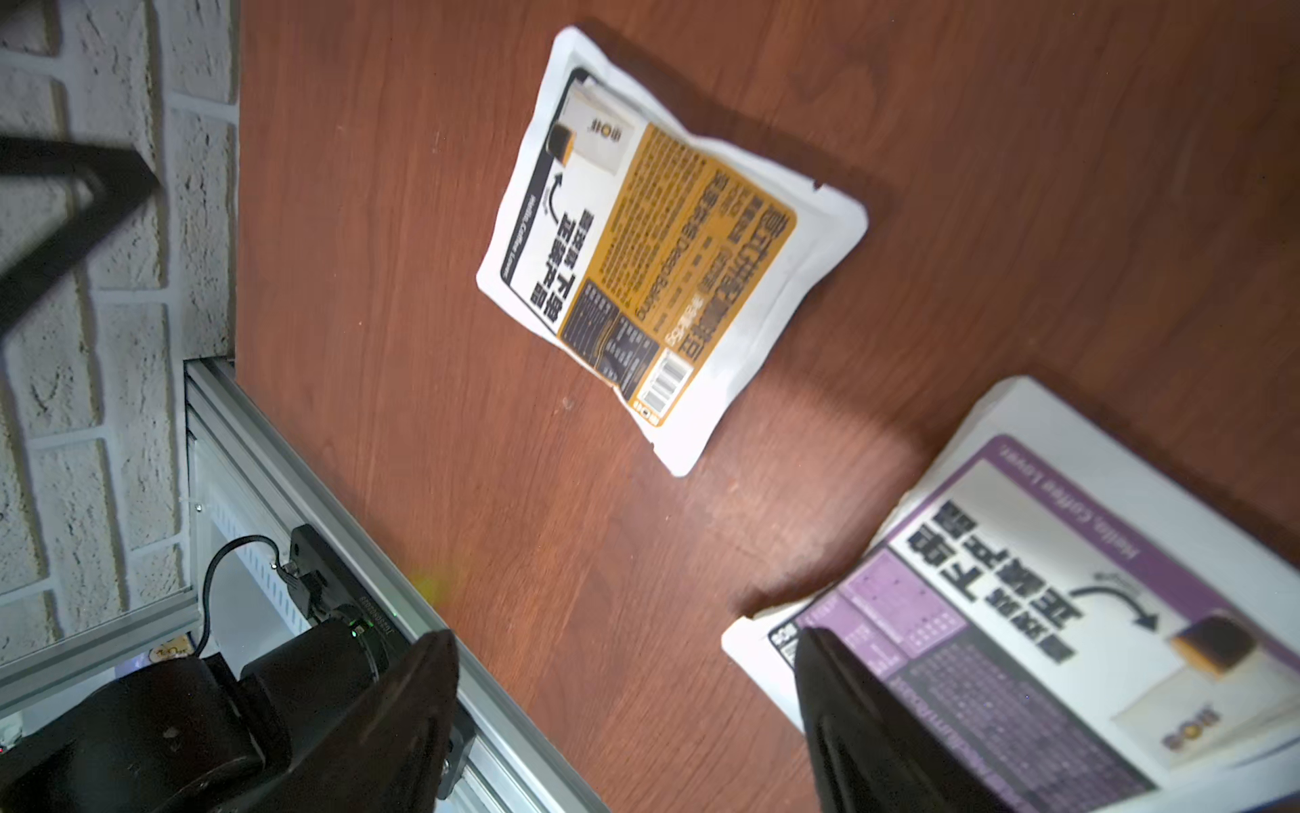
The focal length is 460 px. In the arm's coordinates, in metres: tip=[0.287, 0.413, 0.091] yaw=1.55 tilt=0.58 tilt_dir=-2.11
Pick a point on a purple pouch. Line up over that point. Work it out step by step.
Purple pouch: at (1041, 604)
Where the gripper would land: (738, 516)
Gap right in the picture ≈ 0.082 m
Gap up in the picture ≈ -0.002 m
Picture right, in the arm's axes = (cos(yaw), sin(yaw)) = (cos(1.55), sin(1.55)) = (0.021, 1.000)
Picture up, in the arm's axes = (-sin(yaw), cos(yaw)) = (-1.000, 0.021)
Move = gap right · picture right + gap up · picture up = 0.082 · (0.021, 1.000) + (-0.002) · (-1.000, 0.021) = (0.004, 0.082) m
Goal = tip + move = (0.287, 0.413) + (0.004, 0.082) = (0.291, 0.495) m
Length of the move = √(0.004² + 0.082²) = 0.082 m
Already lined up (within 0.02 m)? 0.082 ≥ 0.02, so no
